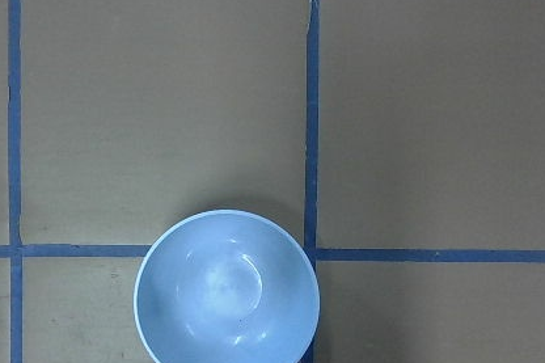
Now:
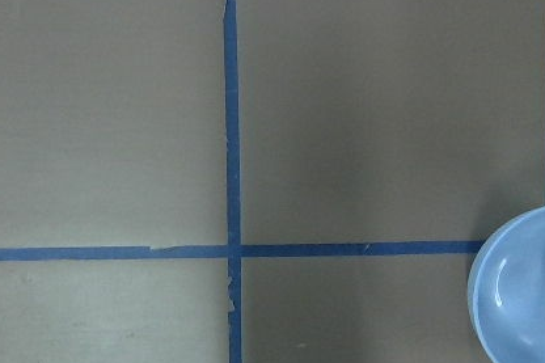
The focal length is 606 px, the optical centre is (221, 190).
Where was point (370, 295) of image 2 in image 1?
[438, 300]
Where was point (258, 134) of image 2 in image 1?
[336, 144]
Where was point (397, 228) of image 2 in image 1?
[466, 237]
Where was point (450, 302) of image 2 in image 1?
[515, 309]
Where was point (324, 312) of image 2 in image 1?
[394, 315]
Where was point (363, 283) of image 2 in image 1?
[432, 288]
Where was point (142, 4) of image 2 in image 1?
[231, 21]
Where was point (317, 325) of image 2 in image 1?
[387, 327]
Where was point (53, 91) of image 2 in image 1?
[145, 99]
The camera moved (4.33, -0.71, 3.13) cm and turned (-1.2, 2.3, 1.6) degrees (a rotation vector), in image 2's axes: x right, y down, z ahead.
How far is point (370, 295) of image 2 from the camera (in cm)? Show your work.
In image 1: (438, 300)
Lens distortion: small
With the camera's turn undone = (438, 300) rotated by (1.2, -2.3, -1.6) degrees = (413, 280)
Disparity in x = 413 - 370 = 43 px
Pixels from centre = 413 - 221 = 192 px
Depth = (focal length * move right - pixels from centre * move ahead) / disparity = (606 * 4.33 - 192 * 3.13) / 43 = (2623.98 - 600.96) / 43 = 2023.02 / 43 = 47.0 cm
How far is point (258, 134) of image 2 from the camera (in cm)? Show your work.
In image 1: (336, 144)
Lens distortion: small
With the camera's turn undone = (336, 144) rotated by (1.2, -2.3, -1.6) degrees = (310, 129)
Disparity in x = 310 - 258 = 52 px
Pixels from centre = 310 - 221 = 89 px
Depth = (focal length * move right - pixels from centre * move ahead) / disparity = (606 * 4.33 - 89 * 3.13) / 52 = (2623.98 - 278.57) / 52 = 2345.41 / 52 = 45.1 cm
